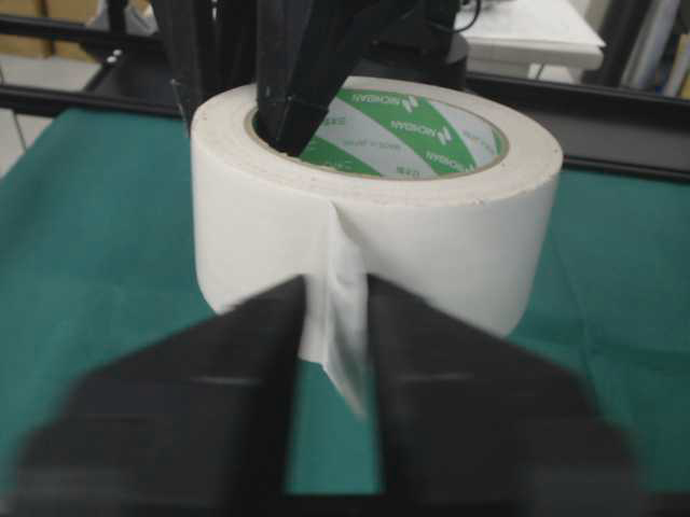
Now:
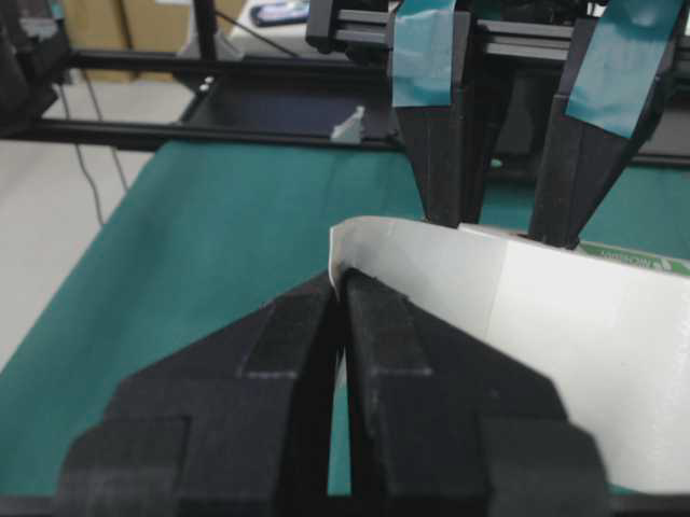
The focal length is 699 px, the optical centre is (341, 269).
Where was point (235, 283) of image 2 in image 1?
[126, 244]
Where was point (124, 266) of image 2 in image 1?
[16, 222]
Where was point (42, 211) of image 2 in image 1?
out of view
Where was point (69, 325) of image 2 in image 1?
out of view
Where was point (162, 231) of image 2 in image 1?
[57, 191]
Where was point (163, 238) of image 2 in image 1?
[57, 198]
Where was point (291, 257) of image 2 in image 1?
[183, 223]
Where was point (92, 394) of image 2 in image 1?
out of view
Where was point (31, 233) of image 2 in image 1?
out of view
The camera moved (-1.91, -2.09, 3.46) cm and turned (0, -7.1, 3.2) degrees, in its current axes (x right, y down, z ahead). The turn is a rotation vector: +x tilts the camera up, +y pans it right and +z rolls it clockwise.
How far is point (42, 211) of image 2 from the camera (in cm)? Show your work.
In image 1: out of view, so can't triangulate
Depth by eye ≈ 174.6 cm
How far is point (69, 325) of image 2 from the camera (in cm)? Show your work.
In image 1: out of view, so can't triangulate
Depth by eye ≈ 44.1 cm
